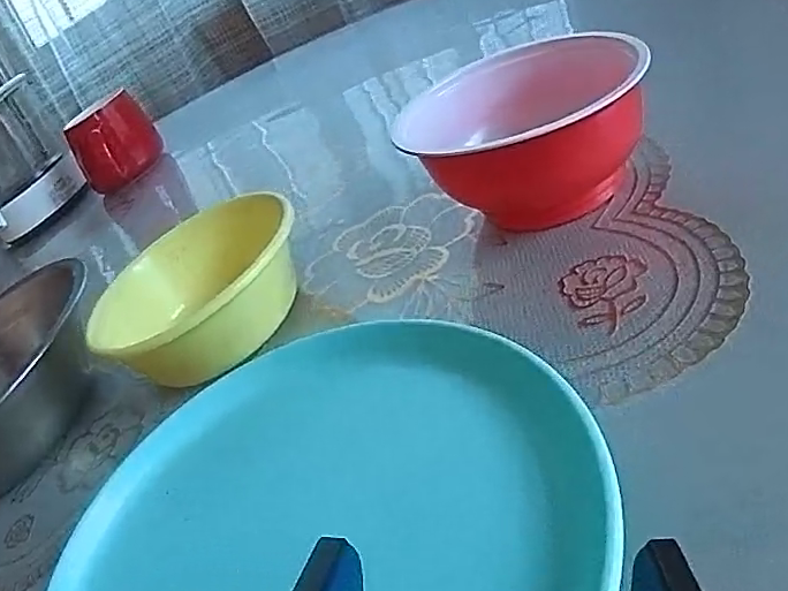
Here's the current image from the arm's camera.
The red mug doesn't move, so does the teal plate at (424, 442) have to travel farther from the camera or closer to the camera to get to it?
farther

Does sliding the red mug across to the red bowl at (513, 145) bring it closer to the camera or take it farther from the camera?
closer

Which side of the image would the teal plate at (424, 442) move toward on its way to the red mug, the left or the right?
left

